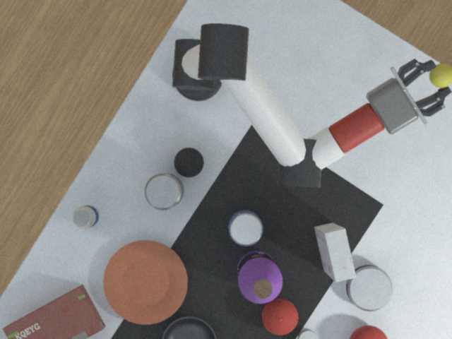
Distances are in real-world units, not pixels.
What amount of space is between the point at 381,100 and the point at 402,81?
0.046 m

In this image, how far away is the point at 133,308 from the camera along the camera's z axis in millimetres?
1843

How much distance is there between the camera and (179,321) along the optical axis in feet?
6.021

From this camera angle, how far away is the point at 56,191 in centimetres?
268.3

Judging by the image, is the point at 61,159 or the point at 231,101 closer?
the point at 231,101

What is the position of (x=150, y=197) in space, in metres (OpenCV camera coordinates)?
(-0.134, 0.050, 1.732)

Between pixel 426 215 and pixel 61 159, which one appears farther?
pixel 61 159

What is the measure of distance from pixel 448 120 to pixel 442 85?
0.979 feet

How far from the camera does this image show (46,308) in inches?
71.37

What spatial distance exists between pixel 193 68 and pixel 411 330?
68.6cm

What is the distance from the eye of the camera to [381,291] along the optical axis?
181.9 centimetres

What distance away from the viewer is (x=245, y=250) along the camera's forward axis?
1.853 meters

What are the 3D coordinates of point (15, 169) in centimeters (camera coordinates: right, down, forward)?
(-58.1, -0.1, 268.3)

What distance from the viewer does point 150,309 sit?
184.5 centimetres

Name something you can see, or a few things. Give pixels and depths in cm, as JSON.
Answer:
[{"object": "box", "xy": [335, 251], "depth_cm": 165.9}, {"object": "ball", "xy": [441, 75], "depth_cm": 156.1}]

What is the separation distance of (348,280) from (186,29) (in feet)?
1.865

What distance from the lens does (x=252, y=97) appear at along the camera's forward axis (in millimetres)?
1495
